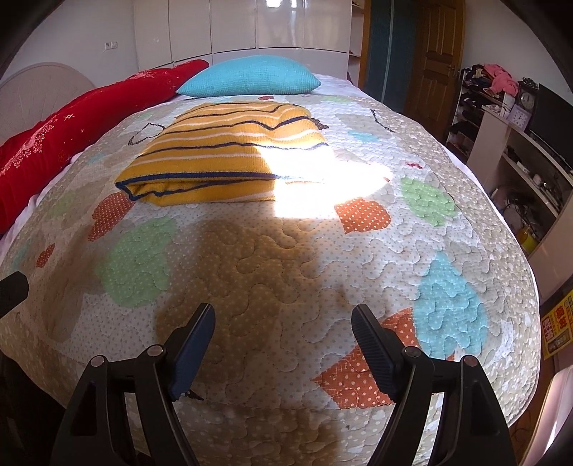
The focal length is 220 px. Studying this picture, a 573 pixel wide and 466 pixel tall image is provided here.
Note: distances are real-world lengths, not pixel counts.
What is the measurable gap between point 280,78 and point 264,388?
2.232 feet

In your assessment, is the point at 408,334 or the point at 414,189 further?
the point at 414,189

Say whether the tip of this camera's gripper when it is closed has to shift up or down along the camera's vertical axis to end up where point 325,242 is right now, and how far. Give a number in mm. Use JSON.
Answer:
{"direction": "up", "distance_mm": 40}

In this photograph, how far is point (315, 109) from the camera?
0.42 m

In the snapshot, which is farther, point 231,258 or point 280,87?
point 280,87

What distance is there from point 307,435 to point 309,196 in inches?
7.78

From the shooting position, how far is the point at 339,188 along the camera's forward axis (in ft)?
0.72

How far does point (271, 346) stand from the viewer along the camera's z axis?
0.12 meters

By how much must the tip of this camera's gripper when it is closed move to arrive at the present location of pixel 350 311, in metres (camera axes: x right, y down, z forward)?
(0.043, 0.006, 0.007)

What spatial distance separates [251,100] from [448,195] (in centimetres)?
49.5

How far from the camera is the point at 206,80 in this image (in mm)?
488

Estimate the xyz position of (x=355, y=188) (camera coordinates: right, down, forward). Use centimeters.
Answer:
(7.8, -6.2, 22.0)

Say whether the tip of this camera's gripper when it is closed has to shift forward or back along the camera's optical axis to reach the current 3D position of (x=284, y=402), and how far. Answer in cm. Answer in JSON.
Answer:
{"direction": "back", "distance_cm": 2.3}

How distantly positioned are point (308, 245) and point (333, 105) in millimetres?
425

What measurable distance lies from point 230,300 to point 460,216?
263 mm

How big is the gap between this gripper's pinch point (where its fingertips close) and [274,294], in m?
0.02

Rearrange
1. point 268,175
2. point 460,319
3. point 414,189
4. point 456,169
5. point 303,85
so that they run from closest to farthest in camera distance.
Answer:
1. point 460,319
2. point 268,175
3. point 414,189
4. point 456,169
5. point 303,85

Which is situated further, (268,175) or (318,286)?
(268,175)

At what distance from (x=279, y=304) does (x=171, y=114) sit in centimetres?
58.7

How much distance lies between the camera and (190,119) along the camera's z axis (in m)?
0.23

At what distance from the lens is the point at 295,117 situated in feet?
0.69

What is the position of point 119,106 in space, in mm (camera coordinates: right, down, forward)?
(-549, -471, 466)

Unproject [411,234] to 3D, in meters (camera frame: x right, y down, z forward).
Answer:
(0.118, -0.011, 0.177)

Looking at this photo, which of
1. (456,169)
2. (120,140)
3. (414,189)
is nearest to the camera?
(414,189)

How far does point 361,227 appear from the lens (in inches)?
7.18

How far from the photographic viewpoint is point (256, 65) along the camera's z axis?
47.8 cm

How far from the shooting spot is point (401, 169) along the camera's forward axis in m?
0.26
